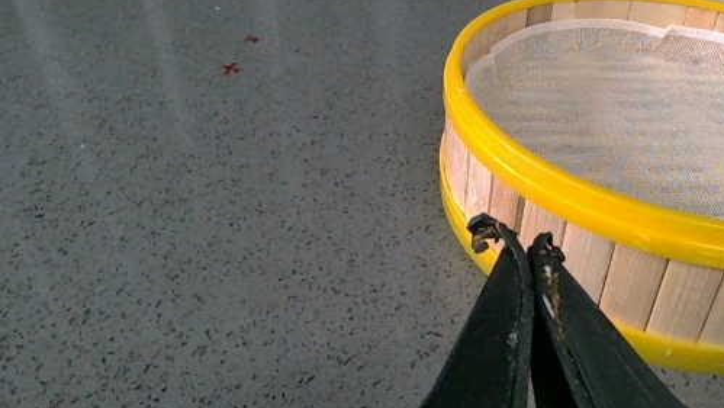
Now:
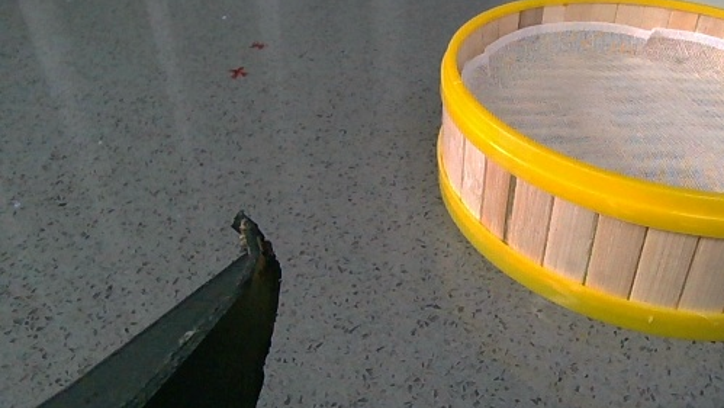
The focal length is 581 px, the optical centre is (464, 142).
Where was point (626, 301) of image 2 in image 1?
[641, 333]
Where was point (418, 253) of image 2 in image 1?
[418, 273]
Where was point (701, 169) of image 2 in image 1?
[721, 183]
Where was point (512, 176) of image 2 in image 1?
[521, 197]
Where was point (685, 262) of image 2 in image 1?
[709, 295]
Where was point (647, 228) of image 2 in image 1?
[668, 260]
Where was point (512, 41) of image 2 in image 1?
[520, 39]
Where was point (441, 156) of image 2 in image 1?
[444, 164]
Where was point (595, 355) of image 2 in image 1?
hidden
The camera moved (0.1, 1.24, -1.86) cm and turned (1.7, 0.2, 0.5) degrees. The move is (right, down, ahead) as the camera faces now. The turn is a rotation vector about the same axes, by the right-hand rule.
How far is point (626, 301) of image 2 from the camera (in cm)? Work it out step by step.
Same point in image 1: (641, 333)
Lens distortion: small
Corrected for the turn = (641, 333) rotated by (-1.7, -0.2, -0.5) degrees = (642, 351)
Disparity in y = 351 − 301 = 50 px
Pixels from centre = 351 − 142 = 209 px
Depth = (focal length × move down − pixels from centre × move ahead) / disparity = (581 × 1.24 − 209 × (-1.86)) / 50 = (720.44 − (-388.74)) / 50 = 1109.18 / 50 = 22.2 cm
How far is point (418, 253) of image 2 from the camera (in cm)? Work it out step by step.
Same point in image 1: (418, 273)
Lens distortion: small
Corrected for the turn = (418, 273) rotated by (-1.7, -0.2, -0.5) degrees = (417, 292)
Disparity in y = 292 − 253 = 39 px
Pixels from centre = 292 − 142 = 150 px
Depth = (focal length × move down − pixels from centre × move ahead) / disparity = (581 × 1.24 − 150 × (-1.86)) / 39 = (720.44 − (-279)) / 39 = 999.44 / 39 = 25.6 cm
